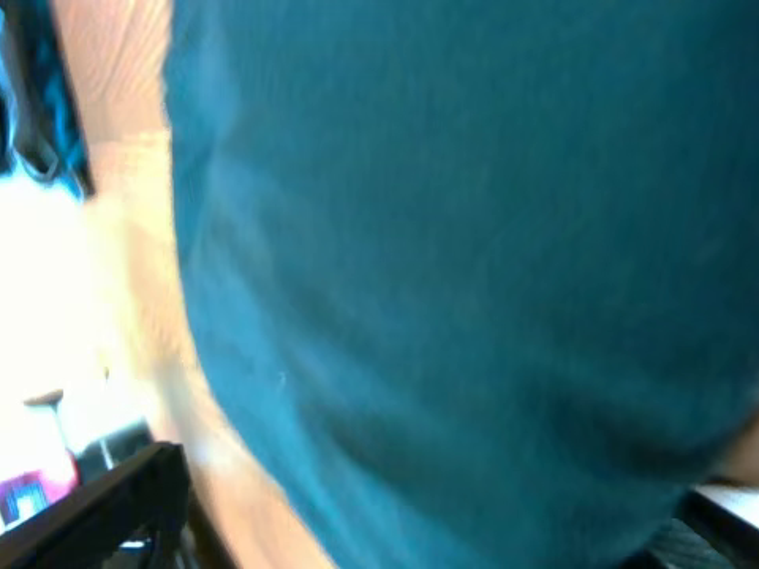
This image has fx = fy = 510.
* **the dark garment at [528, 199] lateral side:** Right
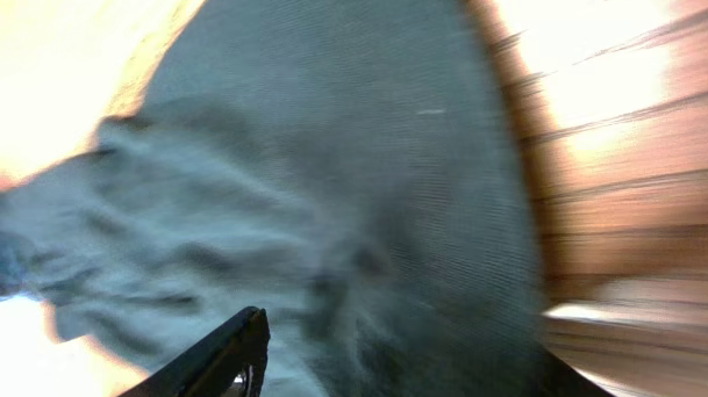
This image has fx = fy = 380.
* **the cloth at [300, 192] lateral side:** Left
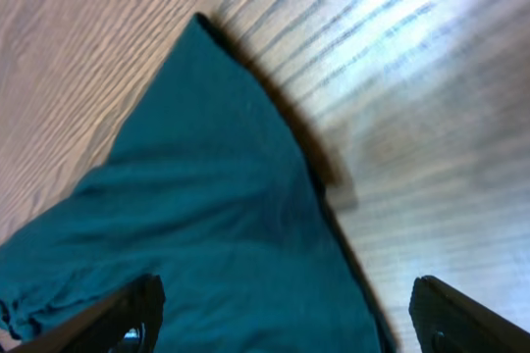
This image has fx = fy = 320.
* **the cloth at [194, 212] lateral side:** Left
